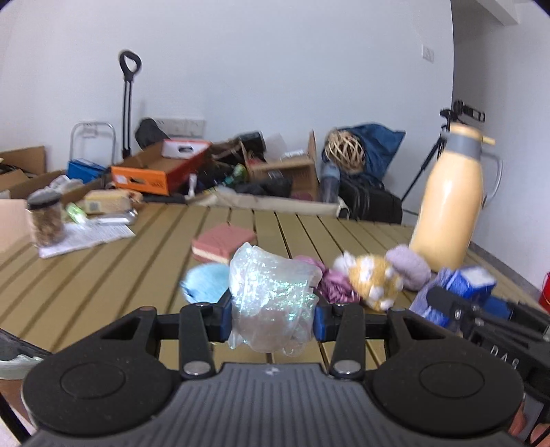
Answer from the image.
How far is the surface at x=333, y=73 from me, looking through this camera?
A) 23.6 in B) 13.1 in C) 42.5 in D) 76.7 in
C) 42.5 in
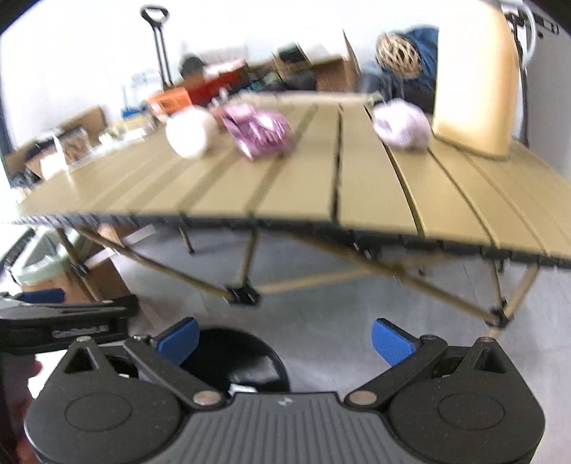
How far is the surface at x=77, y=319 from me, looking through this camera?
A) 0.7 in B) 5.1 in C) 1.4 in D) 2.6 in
B) 5.1 in
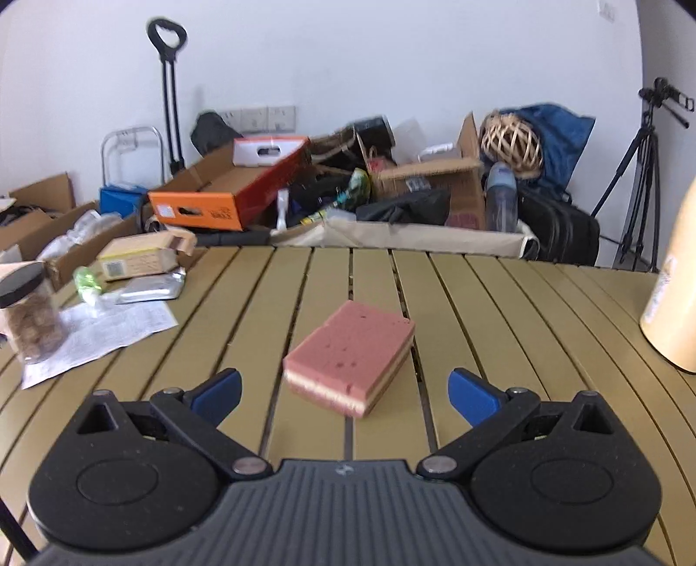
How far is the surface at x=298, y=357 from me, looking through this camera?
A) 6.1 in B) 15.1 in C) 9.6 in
C) 9.6 in
